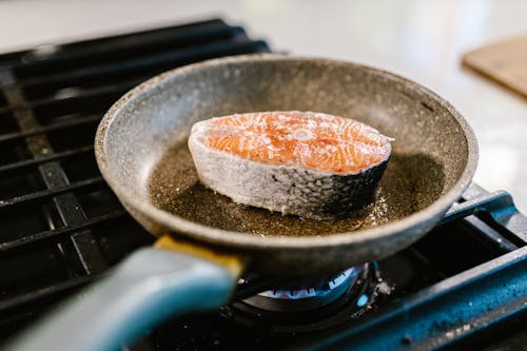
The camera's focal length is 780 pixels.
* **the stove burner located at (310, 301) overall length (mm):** 114
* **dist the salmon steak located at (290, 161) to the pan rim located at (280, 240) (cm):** 11.5
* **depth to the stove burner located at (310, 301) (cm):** 53.1
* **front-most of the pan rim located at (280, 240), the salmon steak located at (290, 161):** pan rim
